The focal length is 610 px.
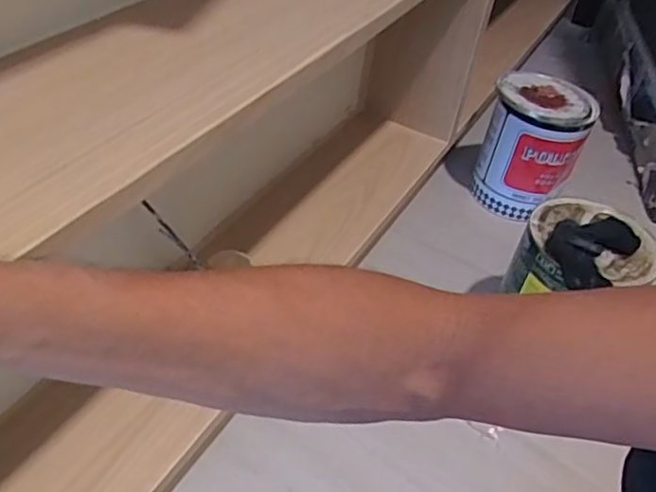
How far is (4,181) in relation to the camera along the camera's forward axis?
335mm

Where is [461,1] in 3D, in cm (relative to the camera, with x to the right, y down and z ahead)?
(20.3, -37.2, 92.7)

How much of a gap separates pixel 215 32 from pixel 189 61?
0.169 feet

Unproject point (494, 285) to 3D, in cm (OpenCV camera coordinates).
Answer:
(27.1, 6.4, 99.0)

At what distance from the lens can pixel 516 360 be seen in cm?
28.7

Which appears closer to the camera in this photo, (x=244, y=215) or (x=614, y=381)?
(x=614, y=381)

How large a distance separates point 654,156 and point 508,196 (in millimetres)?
379

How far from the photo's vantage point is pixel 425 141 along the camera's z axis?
3.434ft

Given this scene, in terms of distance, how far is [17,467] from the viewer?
0.541 meters

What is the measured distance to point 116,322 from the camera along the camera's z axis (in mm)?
249

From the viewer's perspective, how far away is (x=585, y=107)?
102.8cm

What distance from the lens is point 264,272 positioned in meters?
0.300

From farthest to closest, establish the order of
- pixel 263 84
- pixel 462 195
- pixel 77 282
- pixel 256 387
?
pixel 462 195 > pixel 263 84 > pixel 256 387 > pixel 77 282

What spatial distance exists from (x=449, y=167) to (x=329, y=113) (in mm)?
293

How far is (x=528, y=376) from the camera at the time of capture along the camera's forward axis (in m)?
0.281

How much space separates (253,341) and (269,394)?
3.5 centimetres

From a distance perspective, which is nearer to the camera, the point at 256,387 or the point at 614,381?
the point at 614,381

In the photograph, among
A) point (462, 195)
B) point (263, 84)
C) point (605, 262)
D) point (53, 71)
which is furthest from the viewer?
point (462, 195)

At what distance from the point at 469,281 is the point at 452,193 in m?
0.235

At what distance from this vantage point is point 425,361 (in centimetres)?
32.0

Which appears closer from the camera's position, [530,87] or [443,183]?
[530,87]

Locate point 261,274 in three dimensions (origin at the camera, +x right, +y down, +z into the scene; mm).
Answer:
(-32, 14, 297)

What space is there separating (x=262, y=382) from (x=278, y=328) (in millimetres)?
29
